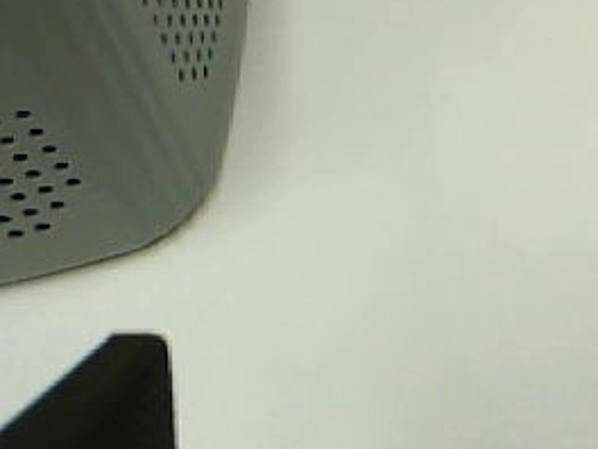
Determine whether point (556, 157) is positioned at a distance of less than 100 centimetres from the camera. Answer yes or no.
yes
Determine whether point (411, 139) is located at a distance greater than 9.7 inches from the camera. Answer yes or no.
yes
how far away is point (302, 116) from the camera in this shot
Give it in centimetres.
50 centimetres
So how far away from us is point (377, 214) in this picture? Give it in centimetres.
46 centimetres
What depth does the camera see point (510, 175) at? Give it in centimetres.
45 centimetres
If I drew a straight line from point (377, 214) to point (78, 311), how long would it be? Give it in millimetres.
126 millimetres
